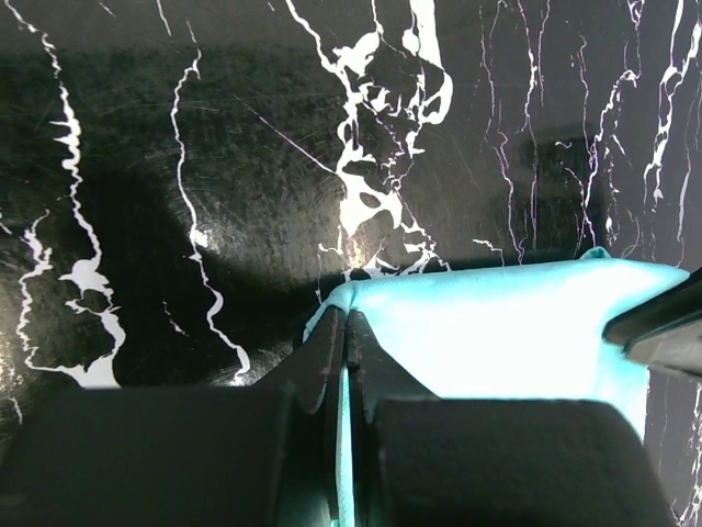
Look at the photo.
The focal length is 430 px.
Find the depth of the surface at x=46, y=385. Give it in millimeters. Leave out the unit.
115
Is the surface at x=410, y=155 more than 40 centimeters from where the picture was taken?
nope
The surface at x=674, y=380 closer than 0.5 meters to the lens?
yep
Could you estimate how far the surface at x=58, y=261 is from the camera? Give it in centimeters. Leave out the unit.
11.1
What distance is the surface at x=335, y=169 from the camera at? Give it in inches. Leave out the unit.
5.8
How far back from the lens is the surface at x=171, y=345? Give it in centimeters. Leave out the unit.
13.0
